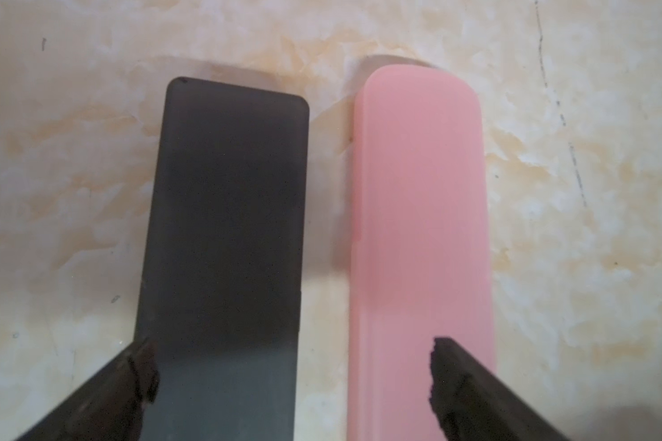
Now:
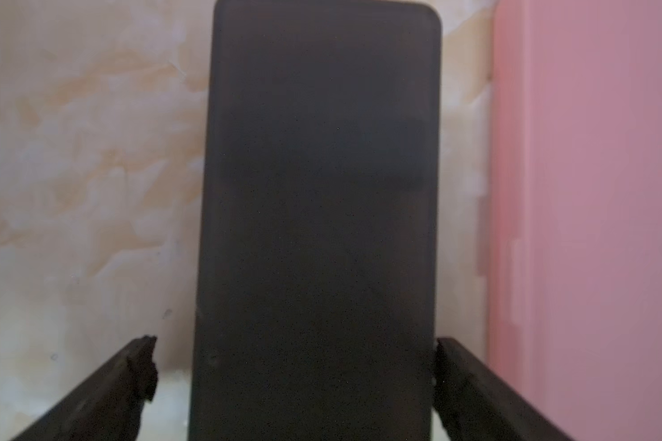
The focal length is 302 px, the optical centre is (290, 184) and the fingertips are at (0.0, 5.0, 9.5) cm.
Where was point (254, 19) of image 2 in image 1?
[194, 97]
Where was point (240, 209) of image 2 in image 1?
[176, 216]
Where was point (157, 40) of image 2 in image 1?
[123, 99]
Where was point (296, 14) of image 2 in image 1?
[220, 96]
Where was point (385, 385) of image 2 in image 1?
[268, 332]
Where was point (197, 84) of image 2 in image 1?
[151, 131]
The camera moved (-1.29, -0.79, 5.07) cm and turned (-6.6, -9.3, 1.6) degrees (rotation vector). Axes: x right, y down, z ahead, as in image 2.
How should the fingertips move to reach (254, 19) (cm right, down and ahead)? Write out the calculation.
In image 1: (194, 97)
Lens distortion: small
Corrected for the turn = (194, 97) rotated by (6.6, 9.3, -1.6) degrees = (240, 64)
Parallax in y = 64 - 19 = 45 px
Pixels from centre = 64 - 184 = -120 px
Depth = (focal length * move down - pixels from centre * move ahead) / parallax = (302 * (-0.79) - (-120) * 5.07) / 45 = (-238.58 - (-608.4)) / 45 = 369.82 / 45 = 8.2 cm
Right of the camera: about -1.0 cm
Down from the camera: about -4.2 cm
From the fingertips = (right, down, depth) - fingertips = (-1.0, -4.2, 8.2) - (0.0, 5.0, 9.5) = (-1.0, -9.2, -1.3) cm
If I closed now, would that point be between the fingertips? no
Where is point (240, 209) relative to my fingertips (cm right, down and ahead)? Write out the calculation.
In image 1: (176, 216)
Lens distortion: small
Corrected for the turn = (176, 216) rotated by (6.6, 9.3, -1.6) degrees = (230, 183)
Parallax in y = 183 - 209 = -26 px
Pixels from centre = 183 - 184 = -1 px
Depth = (focal length * move down - pixels from centre * move ahead) / parallax = (302 * (-0.79) - (-1) * 5.07) / (-26) = (-238.58 - (-5.07)) / (-26) = -233.51 / (-26) = 9.0 cm
Right of the camera = (x - centre x) * depth / focal length = (240 - 290) * 9.0 / 302 = -1.5 cm
Down from the camera = (y - centre y) * depth / focal length = (209 - 184) * 9.0 / 302 = 0.7 cm
From the fingertips = (right, down, depth) - fingertips = (-1.5, 0.7, 9.0) - (0.0, 5.0, 9.5) = (-1.5, -4.3, -0.5) cm
If I closed now, would that point be between the fingertips? no
